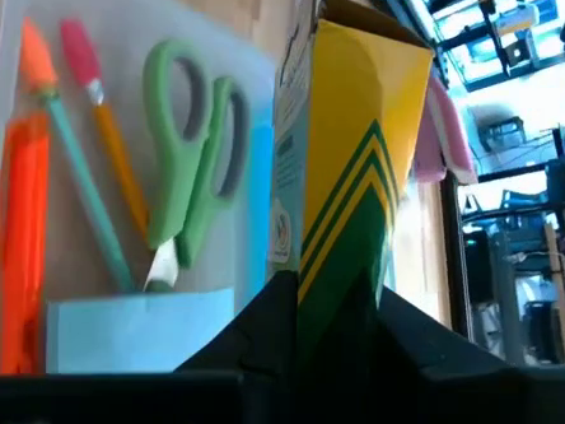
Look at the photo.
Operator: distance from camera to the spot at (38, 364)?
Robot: about 13.6 cm
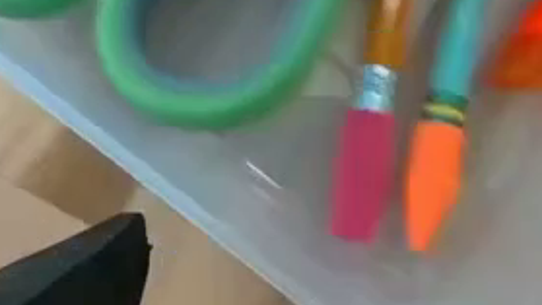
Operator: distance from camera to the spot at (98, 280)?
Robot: about 9.1 cm
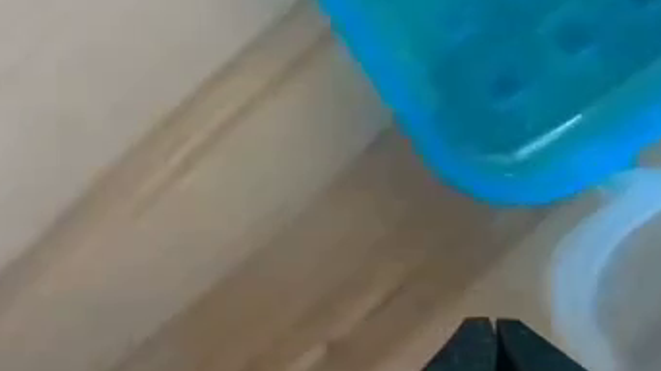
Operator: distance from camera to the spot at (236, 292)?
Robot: about 14.6 cm
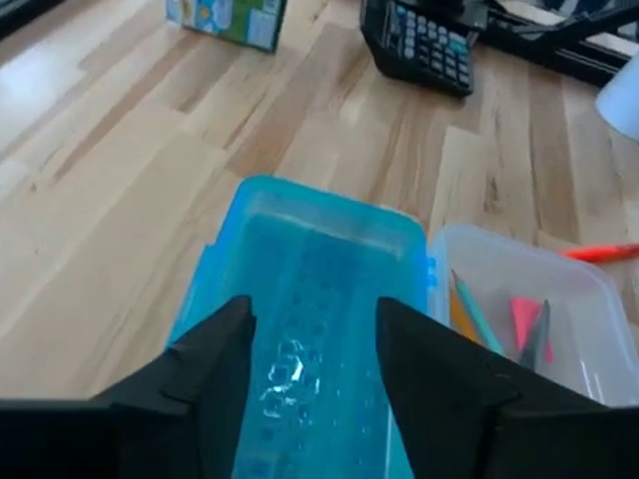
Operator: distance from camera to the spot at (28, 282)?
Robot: about 25.0 cm
